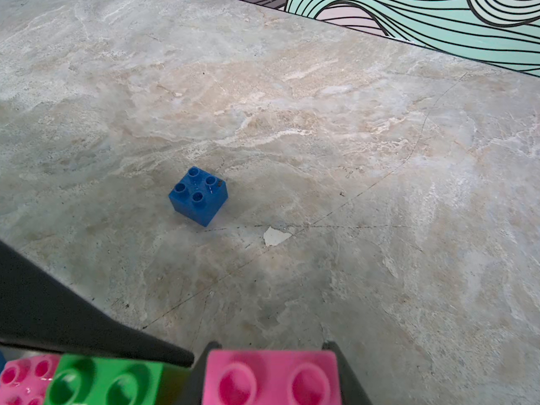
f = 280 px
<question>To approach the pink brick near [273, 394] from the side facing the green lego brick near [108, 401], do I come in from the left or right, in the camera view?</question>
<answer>Left.</answer>
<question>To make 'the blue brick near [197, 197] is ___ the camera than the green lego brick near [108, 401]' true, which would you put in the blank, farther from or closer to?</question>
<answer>Farther from.</answer>
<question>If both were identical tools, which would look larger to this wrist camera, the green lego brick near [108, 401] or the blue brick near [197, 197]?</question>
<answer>The green lego brick.</answer>
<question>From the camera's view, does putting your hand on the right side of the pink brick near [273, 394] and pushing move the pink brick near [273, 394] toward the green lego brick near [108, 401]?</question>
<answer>Yes.</answer>
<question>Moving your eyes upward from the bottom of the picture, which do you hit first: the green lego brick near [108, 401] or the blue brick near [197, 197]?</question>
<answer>The green lego brick.</answer>
